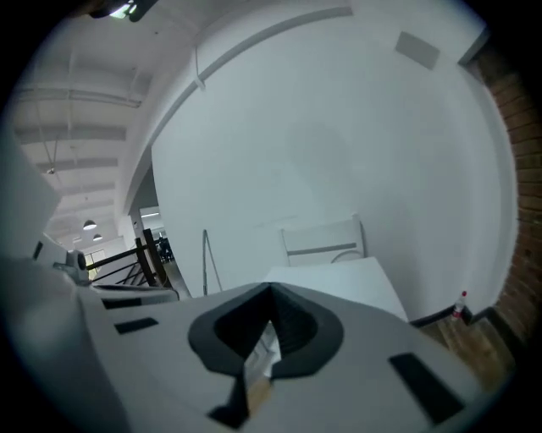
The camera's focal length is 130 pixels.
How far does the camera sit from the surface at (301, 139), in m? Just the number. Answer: 0.492
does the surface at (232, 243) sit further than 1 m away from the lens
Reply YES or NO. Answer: NO
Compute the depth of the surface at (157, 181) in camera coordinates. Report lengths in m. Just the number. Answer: 1.110
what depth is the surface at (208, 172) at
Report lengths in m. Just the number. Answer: 0.737
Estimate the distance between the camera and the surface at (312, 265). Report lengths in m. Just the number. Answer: 0.501
